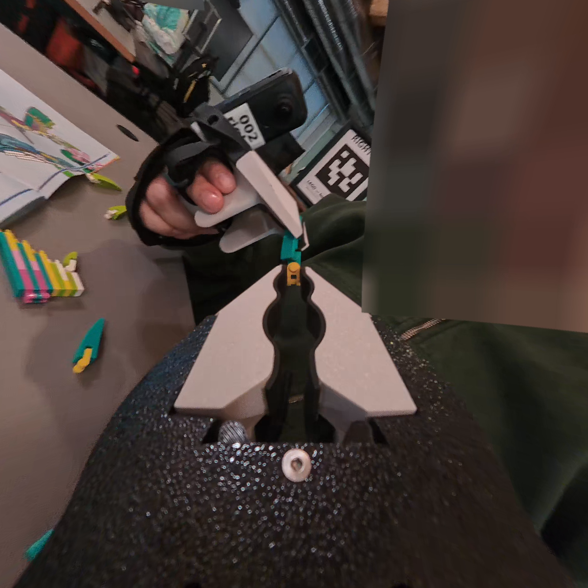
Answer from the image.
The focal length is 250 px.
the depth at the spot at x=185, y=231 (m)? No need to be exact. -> 0.21 meters.
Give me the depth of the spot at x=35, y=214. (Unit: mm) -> 197 millimeters.
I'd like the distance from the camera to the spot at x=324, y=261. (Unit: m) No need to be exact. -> 0.30 meters.
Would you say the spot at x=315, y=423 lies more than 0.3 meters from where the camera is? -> No.
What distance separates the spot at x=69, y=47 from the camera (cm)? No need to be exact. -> 195 centimeters.
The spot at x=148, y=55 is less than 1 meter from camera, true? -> No.
